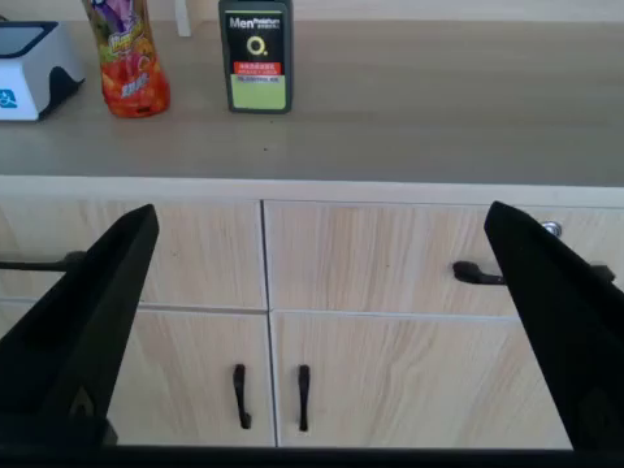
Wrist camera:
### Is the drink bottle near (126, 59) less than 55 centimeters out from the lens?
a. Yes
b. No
a

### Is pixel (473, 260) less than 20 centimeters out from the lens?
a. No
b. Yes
a

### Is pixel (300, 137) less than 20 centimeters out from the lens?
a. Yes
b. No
b

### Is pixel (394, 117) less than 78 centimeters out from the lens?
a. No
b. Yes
b

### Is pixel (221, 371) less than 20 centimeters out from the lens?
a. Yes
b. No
b

